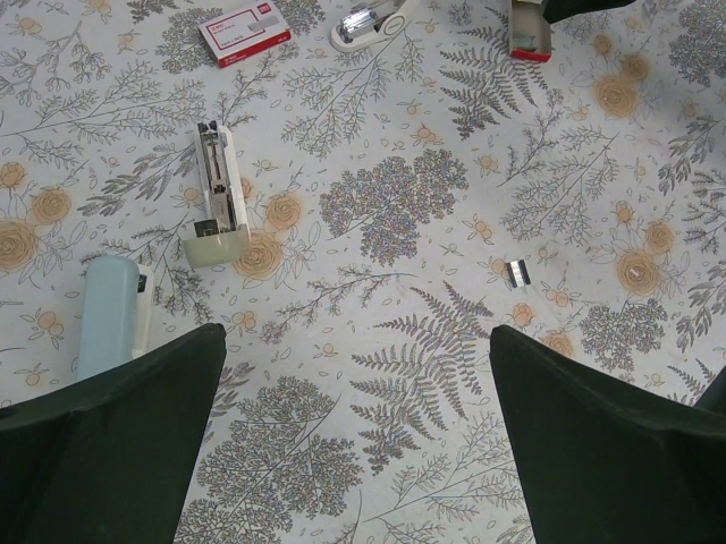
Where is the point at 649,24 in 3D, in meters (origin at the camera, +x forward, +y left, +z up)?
(0.440, -0.287, 0.256)

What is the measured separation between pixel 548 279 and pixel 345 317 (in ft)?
0.57

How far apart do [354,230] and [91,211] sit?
205 mm

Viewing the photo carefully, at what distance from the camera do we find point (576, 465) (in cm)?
9.1

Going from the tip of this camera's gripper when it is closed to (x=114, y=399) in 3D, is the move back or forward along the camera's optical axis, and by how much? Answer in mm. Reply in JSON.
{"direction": "back", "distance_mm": 64}

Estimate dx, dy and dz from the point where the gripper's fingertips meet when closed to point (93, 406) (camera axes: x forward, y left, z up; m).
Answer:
(-0.068, 0.047, -0.005)

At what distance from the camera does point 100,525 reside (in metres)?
0.08

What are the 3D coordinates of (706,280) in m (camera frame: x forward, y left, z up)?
(0.390, -0.305, -0.002)

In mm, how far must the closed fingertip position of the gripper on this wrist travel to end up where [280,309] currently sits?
201

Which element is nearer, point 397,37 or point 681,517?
point 681,517

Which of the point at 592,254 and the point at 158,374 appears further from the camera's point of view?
the point at 592,254

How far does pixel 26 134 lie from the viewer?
344mm

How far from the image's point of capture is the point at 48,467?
2.67 inches

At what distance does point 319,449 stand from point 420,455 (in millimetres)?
76

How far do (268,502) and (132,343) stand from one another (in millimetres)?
151

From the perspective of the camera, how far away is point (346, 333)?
343 mm

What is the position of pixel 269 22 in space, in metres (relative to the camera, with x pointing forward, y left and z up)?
(0.376, 0.083, 0.220)

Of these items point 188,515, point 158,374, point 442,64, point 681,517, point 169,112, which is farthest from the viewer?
point 442,64

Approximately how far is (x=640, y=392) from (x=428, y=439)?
0.867 feet

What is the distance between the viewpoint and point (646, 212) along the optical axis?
1.302 ft

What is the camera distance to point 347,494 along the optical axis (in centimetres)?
32.0

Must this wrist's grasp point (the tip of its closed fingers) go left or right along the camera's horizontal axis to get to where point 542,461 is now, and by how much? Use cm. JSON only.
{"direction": "right", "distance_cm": 4.7}

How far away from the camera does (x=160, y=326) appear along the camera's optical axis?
32.8 centimetres

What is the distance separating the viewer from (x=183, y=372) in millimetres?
117

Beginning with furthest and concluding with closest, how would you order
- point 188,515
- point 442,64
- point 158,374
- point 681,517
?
point 442,64 > point 188,515 > point 158,374 > point 681,517

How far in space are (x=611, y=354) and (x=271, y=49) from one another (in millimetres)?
392

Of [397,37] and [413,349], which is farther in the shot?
[397,37]
